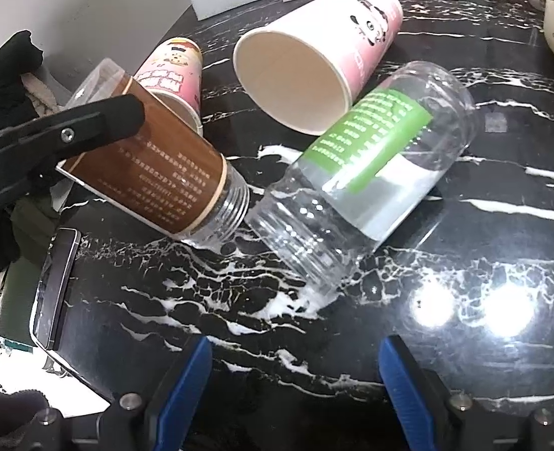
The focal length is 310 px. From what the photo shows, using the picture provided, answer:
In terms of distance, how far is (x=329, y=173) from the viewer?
12.8cm

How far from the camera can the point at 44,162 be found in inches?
3.47

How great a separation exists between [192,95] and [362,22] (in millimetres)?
149

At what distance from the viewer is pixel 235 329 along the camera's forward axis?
18.2 centimetres

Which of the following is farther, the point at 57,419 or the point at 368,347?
the point at 368,347

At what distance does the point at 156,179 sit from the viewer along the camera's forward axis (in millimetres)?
147

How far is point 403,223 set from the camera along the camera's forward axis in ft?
0.543

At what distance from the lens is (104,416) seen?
2.58 inches

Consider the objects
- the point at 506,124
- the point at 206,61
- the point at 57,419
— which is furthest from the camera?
the point at 206,61

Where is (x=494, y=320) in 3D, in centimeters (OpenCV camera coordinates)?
(11.0, 4.6, 12.2)

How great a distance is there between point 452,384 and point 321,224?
0.103 metres

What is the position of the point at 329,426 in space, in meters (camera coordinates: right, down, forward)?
(0.026, 0.104, 0.135)

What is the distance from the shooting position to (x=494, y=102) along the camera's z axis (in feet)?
0.560

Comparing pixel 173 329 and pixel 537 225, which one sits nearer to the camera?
pixel 537 225

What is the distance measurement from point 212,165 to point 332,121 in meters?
0.084

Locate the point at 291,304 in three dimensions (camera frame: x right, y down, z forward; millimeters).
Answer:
(8, 45, 174)

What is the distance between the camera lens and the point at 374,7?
17.8 cm

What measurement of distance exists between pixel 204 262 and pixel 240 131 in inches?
4.65

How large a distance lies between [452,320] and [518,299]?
3.9 centimetres

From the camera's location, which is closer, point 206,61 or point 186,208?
point 186,208

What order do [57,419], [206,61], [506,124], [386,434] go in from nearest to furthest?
[57,419] < [386,434] < [506,124] < [206,61]

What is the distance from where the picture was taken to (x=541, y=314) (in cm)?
11.1

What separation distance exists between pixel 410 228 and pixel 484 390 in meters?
0.098
